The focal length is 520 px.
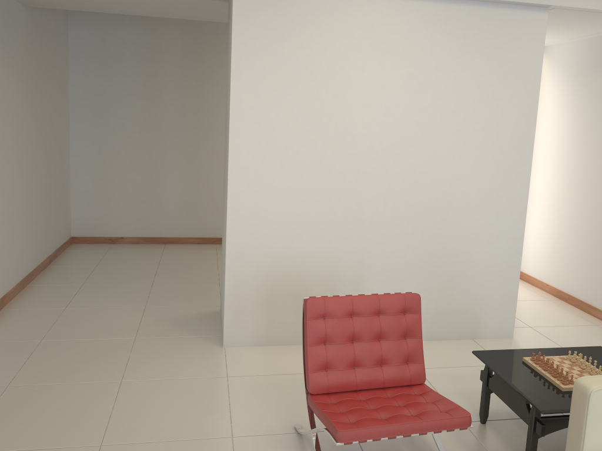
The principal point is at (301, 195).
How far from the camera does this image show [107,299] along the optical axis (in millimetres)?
4999

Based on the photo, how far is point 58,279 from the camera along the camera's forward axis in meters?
5.51

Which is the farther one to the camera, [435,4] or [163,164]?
[163,164]

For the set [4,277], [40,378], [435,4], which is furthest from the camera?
[4,277]

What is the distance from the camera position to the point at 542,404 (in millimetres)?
2611

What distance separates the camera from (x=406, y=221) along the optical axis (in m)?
4.18

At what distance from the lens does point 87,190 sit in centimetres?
700

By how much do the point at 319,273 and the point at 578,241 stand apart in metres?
3.02

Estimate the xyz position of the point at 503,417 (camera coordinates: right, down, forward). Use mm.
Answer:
(1265, 1391, 3251)

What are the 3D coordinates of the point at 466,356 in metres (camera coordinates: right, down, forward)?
(1.30, 1.28, 4.10)

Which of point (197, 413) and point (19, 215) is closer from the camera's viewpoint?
point (197, 413)

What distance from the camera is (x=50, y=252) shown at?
240 inches

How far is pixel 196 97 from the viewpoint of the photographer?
23.2 ft

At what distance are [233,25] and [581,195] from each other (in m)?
3.95

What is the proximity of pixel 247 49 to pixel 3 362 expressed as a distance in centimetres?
281

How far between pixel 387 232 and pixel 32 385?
2.73 m

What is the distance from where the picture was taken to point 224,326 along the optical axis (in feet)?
13.2

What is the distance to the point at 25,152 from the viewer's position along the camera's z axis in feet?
17.0

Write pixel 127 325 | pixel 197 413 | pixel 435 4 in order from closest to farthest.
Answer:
pixel 197 413 → pixel 435 4 → pixel 127 325

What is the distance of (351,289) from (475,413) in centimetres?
129

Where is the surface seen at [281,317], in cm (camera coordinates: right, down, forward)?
(-15, 97, 411)

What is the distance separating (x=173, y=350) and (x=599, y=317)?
13.3 ft

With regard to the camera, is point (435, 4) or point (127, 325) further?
point (127, 325)
